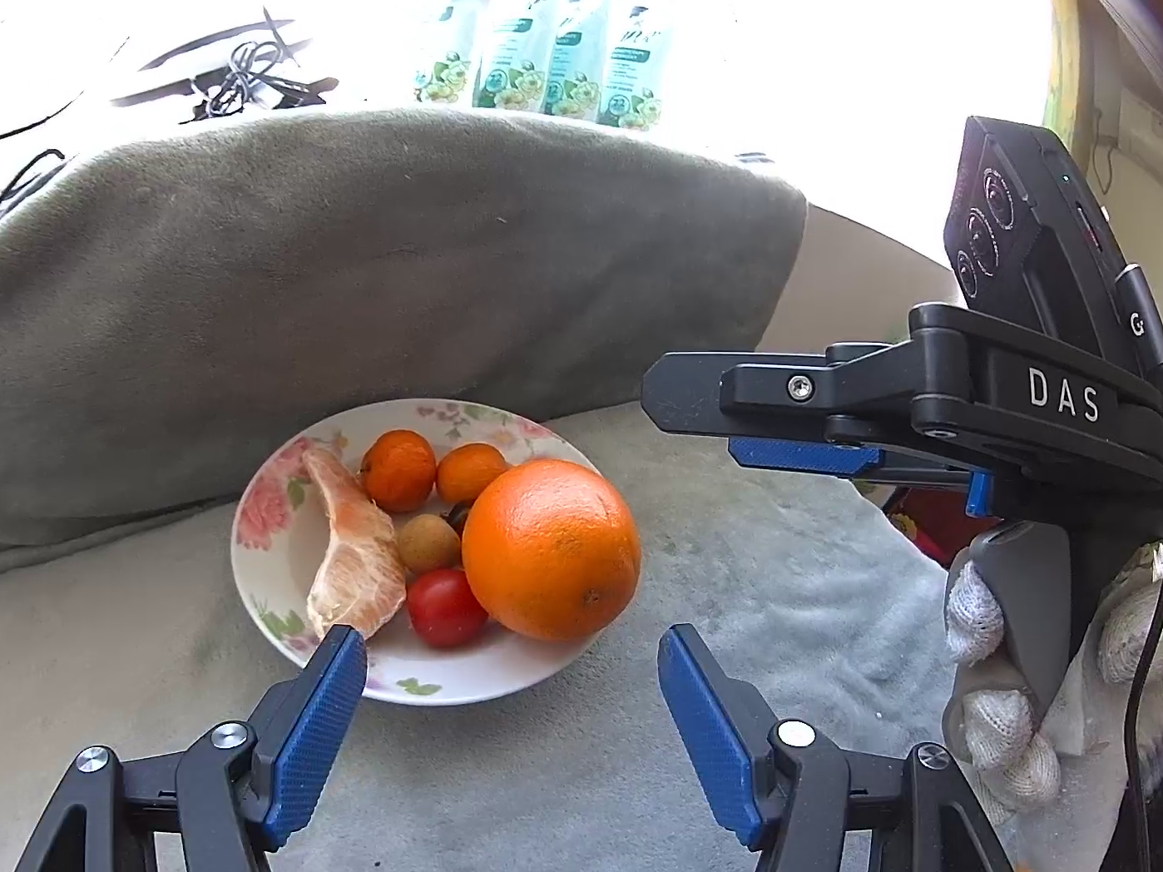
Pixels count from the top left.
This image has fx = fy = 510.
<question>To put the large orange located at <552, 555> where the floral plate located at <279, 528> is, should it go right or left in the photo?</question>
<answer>Left.</answer>
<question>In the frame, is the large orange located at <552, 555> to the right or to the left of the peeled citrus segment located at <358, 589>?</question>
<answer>Right.</answer>
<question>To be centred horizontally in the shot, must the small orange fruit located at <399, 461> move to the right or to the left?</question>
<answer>Right.</answer>
